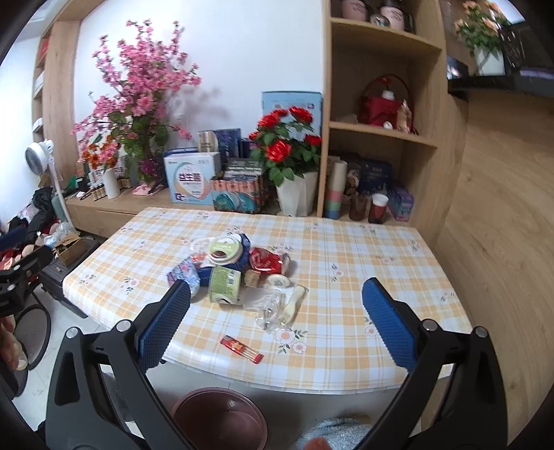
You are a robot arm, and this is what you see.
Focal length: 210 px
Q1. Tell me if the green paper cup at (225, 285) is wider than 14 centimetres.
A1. No

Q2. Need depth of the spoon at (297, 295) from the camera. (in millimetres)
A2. Roughly 457 millimetres

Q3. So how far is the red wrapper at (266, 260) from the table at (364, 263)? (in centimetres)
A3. Roughly 27.9 centimetres

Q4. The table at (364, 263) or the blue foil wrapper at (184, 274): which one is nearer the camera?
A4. The blue foil wrapper

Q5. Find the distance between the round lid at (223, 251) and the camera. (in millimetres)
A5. Roughly 503 millimetres

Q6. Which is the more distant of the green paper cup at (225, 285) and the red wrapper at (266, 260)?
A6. The red wrapper

